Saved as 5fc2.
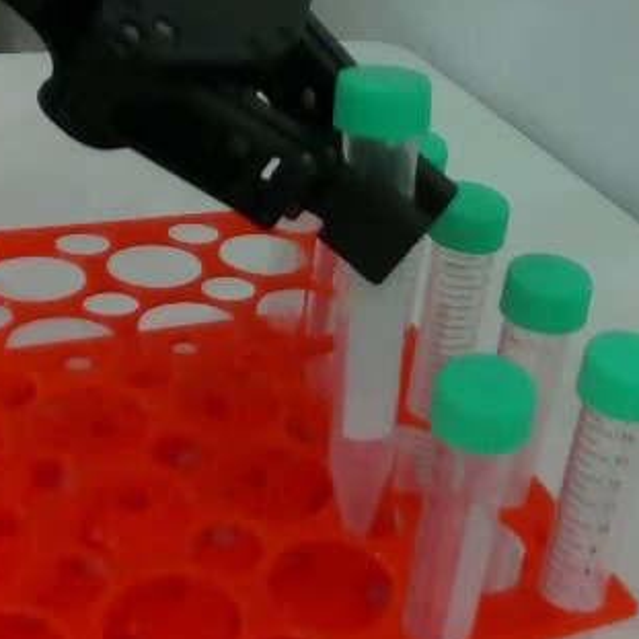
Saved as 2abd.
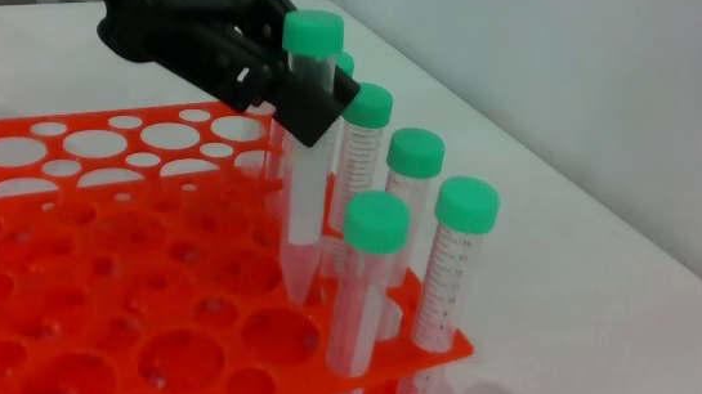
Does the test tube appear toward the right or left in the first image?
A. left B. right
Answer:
B
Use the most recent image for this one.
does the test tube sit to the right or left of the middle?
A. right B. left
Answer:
A
